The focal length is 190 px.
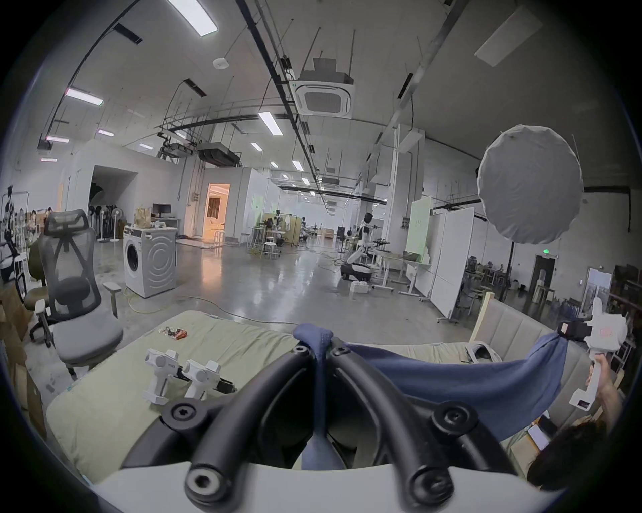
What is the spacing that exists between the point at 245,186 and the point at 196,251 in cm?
305.8

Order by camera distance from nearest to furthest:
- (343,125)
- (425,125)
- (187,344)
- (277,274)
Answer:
(187,344) → (277,274) → (425,125) → (343,125)

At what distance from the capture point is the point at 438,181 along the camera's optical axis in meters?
5.795

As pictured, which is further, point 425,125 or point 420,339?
point 425,125

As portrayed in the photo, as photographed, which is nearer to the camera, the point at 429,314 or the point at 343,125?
the point at 429,314

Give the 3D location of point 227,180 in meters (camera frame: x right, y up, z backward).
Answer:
(-3.527, 2.923, -6.296)

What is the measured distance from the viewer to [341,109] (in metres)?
2.681

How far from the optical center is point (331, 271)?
16.221 feet

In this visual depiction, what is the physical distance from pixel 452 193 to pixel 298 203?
6.087 meters

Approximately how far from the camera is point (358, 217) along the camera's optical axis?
710.2cm

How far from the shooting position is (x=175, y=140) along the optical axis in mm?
4515

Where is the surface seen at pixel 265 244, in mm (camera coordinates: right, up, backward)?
(-1592, 380, -5369)

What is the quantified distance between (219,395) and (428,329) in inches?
101.99

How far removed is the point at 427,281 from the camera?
3.541m

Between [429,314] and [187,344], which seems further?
[429,314]

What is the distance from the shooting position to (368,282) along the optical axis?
3.991 metres

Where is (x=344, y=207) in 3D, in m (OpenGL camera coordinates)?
(0.907, 1.957, -7.157)

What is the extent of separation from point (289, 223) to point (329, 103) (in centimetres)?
491.5

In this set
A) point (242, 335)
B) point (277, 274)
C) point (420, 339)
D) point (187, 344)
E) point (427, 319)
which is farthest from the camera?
point (277, 274)

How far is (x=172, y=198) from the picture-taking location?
5.499m

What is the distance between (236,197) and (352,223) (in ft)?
14.726

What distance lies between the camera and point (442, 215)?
321.1 centimetres

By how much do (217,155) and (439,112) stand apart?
7.195 metres
